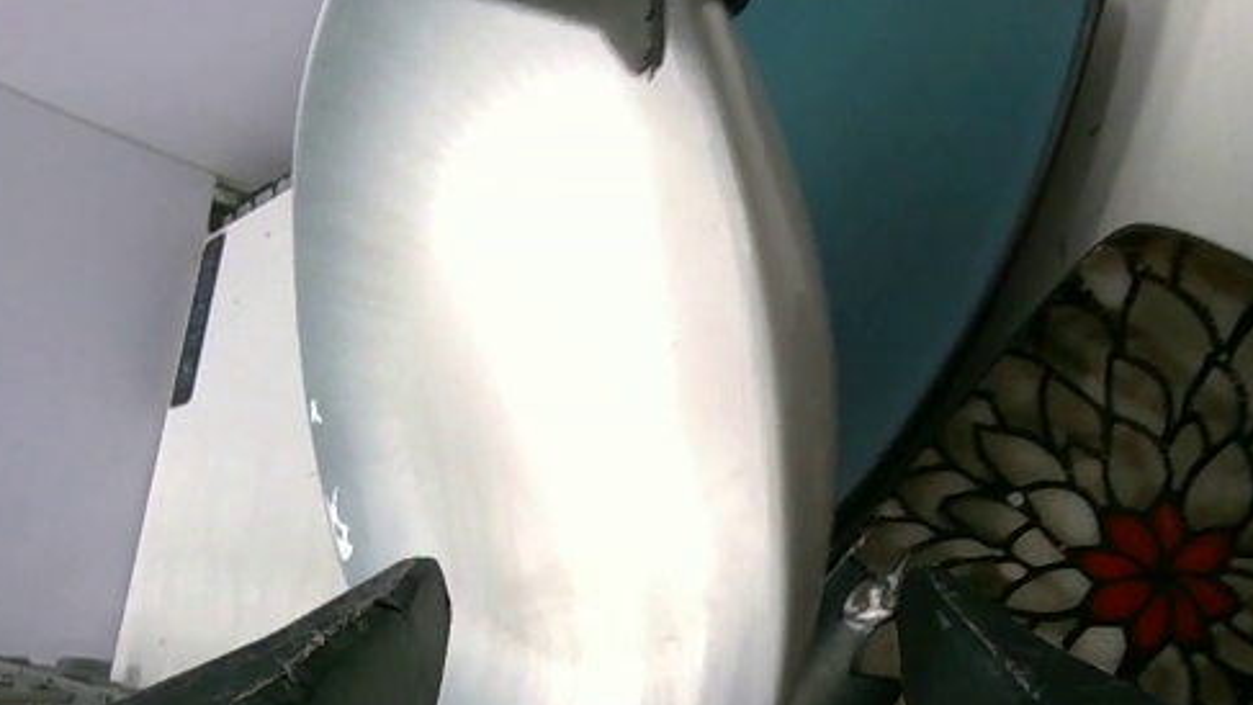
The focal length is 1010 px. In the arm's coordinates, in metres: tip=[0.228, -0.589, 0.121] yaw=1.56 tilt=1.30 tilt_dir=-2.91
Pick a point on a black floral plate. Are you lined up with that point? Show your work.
Black floral plate: pixel (1228, 490)
Spot straight below the gripper: (745, 608)
Gap right in the picture ≈ 0.057 m
Gap up in the picture ≈ 0.026 m
Picture right, in the arm's axes = (cos(yaw), sin(yaw)) = (cos(1.56), sin(1.56)) = (0.011, 1.000)
Picture up, in the arm's axes = (-sin(yaw), cos(yaw)) = (-1.000, 0.011)
Move = gap right * picture right + gap up * picture up = 0.057 * (0.011, 1.000) + 0.026 * (-1.000, 0.011) = (-0.025, 0.057) m
Target = tip + move = (0.228, -0.589) + (-0.025, 0.057) = (0.203, -0.532) m
Distance to move = sqrt((-0.025)^2 + 0.057^2) = 0.062 m
Lined up (within 0.02 m)? 0.062 >= 0.02, so no
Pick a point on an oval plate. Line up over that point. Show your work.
Oval plate: pixel (564, 343)
Spot straight below the gripper: (745, 608)
Gap right in the picture ≈ -0.041 m
Gap up in the picture ≈ 0.058 m
Picture right, in the arm's axes = (cos(yaw), sin(yaw)) = (cos(1.56), sin(1.56)) = (0.011, 1.000)
Picture up, in the arm's axes = (-sin(yaw), cos(yaw)) = (-1.000, 0.011)
Move = gap right * picture right + gap up * picture up = -0.041 * (0.011, 1.000) + 0.058 * (-1.000, 0.011) = (-0.058, -0.040) m
Target = tip + move = (0.228, -0.589) + (-0.058, -0.040) = (0.170, -0.629) m
Distance to move = sqrt((-0.058)^2 + (-0.040)^2) = 0.070 m
Lined up before moving (within 0.02 m)? 0.070 >= 0.02, so no
